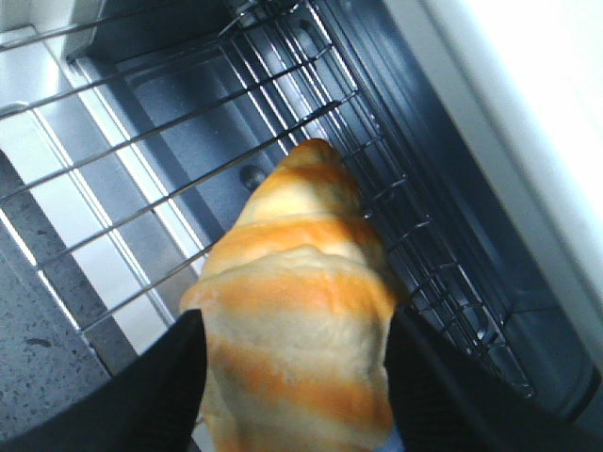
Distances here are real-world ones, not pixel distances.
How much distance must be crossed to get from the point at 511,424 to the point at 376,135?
23.8 centimetres

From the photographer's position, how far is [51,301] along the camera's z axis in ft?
0.67

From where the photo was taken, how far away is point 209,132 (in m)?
0.23

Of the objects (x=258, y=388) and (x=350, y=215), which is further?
(x=350, y=215)

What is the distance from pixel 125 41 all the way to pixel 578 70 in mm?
185

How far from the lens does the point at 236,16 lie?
249 millimetres

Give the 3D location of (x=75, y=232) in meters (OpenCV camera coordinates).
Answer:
(-0.089, 0.006, 0.180)

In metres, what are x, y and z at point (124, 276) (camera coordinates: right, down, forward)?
(-0.073, 0.024, 0.188)

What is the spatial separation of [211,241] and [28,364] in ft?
0.30

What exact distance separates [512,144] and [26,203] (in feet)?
0.67

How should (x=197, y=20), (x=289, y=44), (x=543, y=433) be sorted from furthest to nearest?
(x=289, y=44) → (x=197, y=20) → (x=543, y=433)

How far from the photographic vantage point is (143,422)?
7.0 cm

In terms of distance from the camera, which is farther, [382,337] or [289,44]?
[289,44]

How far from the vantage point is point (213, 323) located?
12.8cm

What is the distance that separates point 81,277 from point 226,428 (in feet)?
0.42

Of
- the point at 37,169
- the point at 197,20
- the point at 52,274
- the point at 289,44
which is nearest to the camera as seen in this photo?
the point at 37,169

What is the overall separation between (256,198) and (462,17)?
8.9 cm

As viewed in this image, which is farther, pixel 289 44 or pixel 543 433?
pixel 289 44

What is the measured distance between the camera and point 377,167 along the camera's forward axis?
0.29m

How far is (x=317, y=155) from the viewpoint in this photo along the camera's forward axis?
0.536 ft

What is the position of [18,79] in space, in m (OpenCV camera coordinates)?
(-0.113, -0.054, 0.183)

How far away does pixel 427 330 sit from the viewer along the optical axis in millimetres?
99

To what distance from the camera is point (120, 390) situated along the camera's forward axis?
7.8 cm
